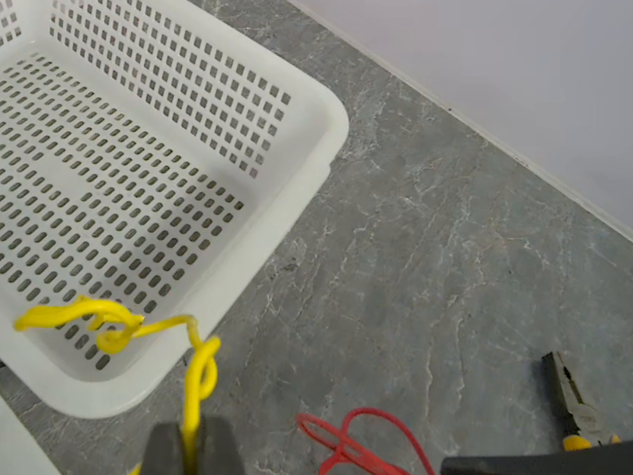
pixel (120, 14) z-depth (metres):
0.39
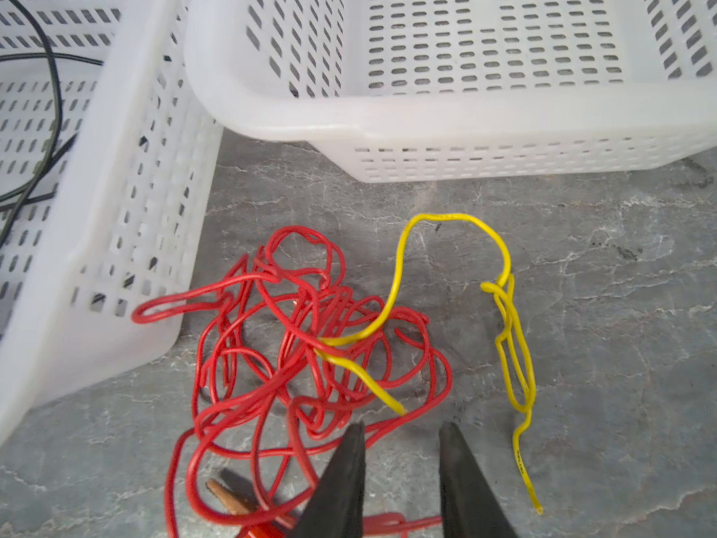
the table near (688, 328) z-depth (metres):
0.15
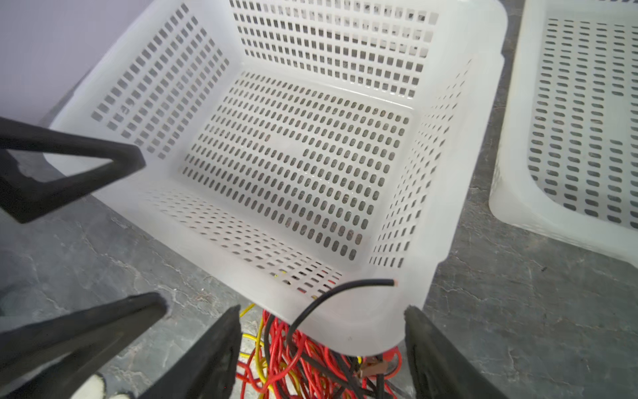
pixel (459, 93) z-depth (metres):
0.17
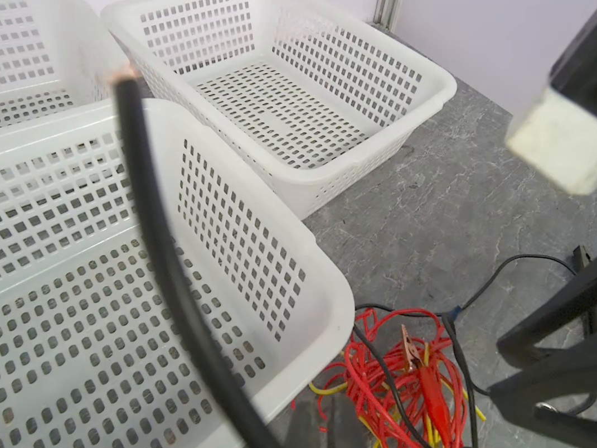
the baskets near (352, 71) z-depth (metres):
0.50
